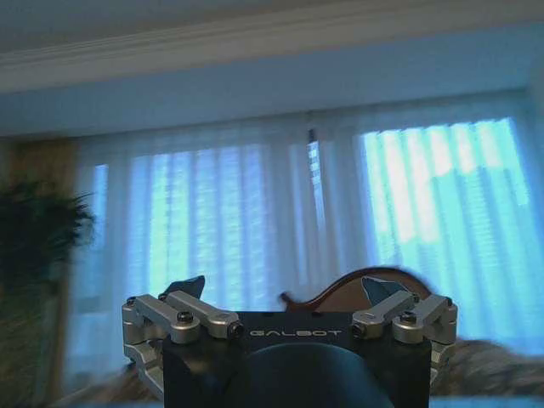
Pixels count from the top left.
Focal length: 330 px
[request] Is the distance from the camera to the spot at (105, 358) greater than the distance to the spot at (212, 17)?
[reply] Yes
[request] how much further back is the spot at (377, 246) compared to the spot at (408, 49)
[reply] 56 cm
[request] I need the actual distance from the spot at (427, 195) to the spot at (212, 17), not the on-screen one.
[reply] 179 cm
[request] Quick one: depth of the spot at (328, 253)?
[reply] 234 cm
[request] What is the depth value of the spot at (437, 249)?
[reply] 223 cm
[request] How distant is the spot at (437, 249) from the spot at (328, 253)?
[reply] 72 cm
